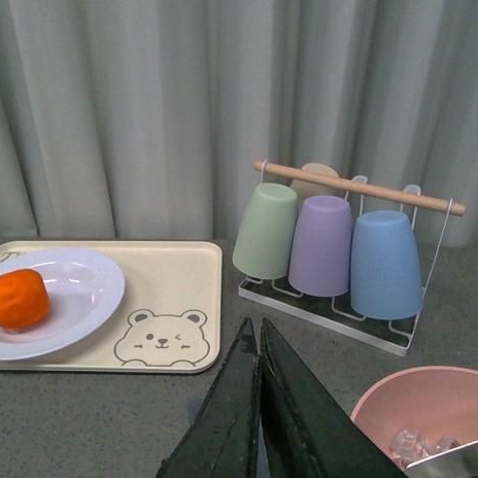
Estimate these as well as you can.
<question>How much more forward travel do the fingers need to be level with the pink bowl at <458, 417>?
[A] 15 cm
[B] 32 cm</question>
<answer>[A]</answer>
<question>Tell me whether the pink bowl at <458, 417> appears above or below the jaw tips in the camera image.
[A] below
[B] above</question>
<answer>[A]</answer>
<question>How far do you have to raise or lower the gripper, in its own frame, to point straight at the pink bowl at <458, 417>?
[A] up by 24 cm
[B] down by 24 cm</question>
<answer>[B]</answer>
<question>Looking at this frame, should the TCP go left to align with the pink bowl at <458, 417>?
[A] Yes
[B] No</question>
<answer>[B]</answer>
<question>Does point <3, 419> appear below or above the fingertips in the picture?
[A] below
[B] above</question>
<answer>[A]</answer>
